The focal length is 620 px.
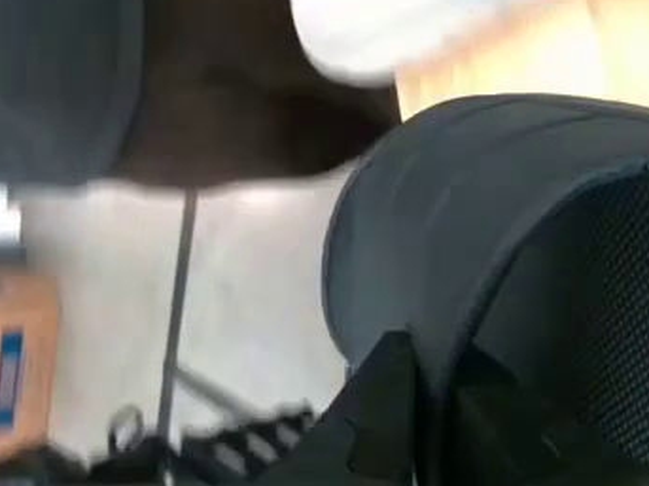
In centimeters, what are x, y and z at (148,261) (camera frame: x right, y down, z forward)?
(-68.0, 7.5, 245.2)

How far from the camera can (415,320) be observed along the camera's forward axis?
0.10 meters

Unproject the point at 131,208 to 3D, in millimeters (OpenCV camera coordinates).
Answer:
(-772, -137, 2542)

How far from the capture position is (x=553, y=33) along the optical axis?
0.25 metres

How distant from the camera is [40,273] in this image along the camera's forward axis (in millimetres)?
3194

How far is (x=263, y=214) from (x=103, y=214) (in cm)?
107.0

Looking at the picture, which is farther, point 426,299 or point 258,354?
point 258,354

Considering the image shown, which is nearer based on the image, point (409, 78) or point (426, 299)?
point (426, 299)

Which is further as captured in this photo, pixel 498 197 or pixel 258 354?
pixel 258 354

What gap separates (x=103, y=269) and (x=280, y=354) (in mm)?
1177

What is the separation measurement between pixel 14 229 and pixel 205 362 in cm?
167.5

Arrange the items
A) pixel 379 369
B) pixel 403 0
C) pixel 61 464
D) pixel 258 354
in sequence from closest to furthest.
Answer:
pixel 379 369
pixel 403 0
pixel 61 464
pixel 258 354

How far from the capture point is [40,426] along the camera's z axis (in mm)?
3033

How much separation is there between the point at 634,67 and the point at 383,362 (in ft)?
0.64

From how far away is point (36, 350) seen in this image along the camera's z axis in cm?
297.1

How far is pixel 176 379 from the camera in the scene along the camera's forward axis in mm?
2336

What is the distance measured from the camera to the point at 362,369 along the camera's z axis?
0.09m

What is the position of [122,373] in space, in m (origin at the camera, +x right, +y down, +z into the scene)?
(-0.844, 0.550, 2.634)

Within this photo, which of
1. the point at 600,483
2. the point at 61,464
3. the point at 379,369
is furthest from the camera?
the point at 61,464

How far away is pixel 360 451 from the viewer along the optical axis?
0.209 feet

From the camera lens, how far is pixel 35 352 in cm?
296.6

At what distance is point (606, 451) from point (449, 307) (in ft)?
0.10

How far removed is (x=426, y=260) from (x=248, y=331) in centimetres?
196.0
